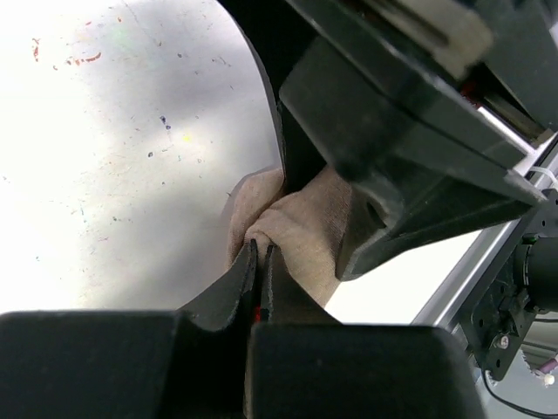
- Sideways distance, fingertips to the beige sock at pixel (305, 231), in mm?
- 18 mm right
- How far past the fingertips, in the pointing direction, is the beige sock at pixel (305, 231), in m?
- 0.006 m
